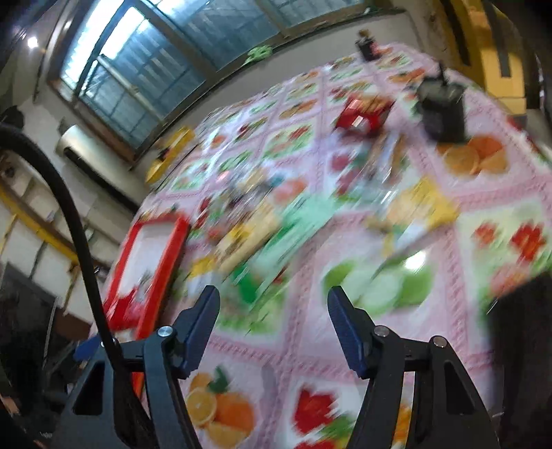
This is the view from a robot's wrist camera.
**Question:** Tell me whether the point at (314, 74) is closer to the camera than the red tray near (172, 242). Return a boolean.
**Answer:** False

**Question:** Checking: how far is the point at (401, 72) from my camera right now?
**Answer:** 26.2 centimeters from the camera.

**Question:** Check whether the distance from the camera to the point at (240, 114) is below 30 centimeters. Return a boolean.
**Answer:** False

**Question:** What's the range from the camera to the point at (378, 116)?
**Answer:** Maybe 18.1 centimeters.

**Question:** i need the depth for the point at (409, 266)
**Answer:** 12.5 centimeters.

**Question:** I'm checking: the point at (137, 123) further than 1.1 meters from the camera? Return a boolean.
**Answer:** True

